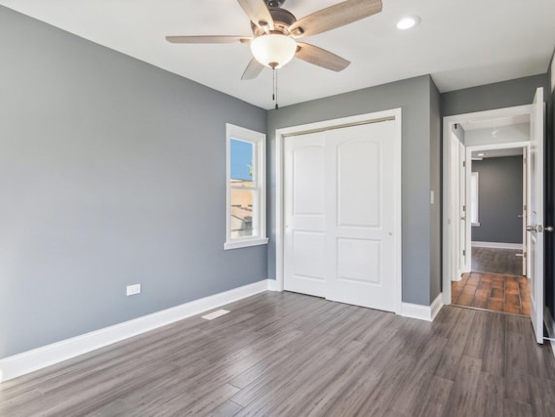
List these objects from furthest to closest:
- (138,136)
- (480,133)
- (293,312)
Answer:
(480,133), (293,312), (138,136)

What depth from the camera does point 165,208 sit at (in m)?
3.33

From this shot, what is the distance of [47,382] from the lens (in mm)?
2275

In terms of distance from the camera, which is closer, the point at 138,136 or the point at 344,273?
the point at 138,136

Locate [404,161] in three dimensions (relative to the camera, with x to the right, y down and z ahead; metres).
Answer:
(1.41, -0.52, 3.56)

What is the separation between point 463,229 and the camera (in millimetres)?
5591

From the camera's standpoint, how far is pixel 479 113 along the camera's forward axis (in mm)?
3673

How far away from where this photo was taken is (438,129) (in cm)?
378

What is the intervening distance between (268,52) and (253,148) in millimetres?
2606

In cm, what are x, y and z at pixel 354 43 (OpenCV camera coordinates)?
(66, -142, 275)

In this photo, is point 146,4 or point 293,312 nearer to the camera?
point 146,4

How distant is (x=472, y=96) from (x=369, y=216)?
183 centimetres

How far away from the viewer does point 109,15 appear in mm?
2377

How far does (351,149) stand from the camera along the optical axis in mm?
3967

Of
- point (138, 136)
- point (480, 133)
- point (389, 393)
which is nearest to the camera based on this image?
point (389, 393)

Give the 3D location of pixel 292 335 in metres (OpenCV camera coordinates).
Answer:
(0.14, 1.21, 3.05)

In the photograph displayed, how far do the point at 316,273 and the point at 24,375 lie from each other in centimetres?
311

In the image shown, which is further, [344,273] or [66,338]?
[344,273]

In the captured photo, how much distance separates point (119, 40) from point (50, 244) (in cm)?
177

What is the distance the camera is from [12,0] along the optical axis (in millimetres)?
2228

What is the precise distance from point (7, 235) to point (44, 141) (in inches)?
29.4

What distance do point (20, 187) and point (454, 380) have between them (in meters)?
3.42

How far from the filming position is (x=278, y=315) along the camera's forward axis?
3.58 meters
